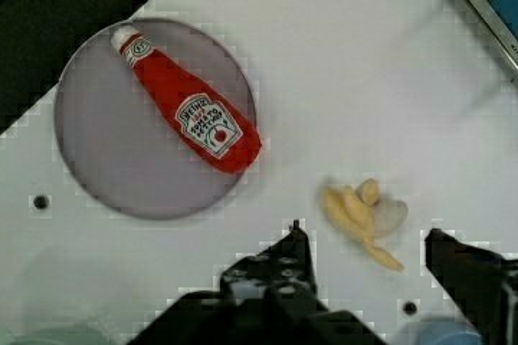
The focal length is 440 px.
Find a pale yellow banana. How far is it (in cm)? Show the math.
Position in the image: (357, 212)
Endpoints: (354, 239), (389, 198)
Apparent size = sqrt((389 - 354)^2 + (239 - 198)^2) = 54 px
Real size: about 6.9 cm
Depth = focal length * real size / apparent size = 440 * 6.9 / 54 = 56.2 cm
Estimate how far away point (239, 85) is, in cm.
56.5
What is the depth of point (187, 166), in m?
0.559
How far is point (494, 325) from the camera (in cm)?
13.0
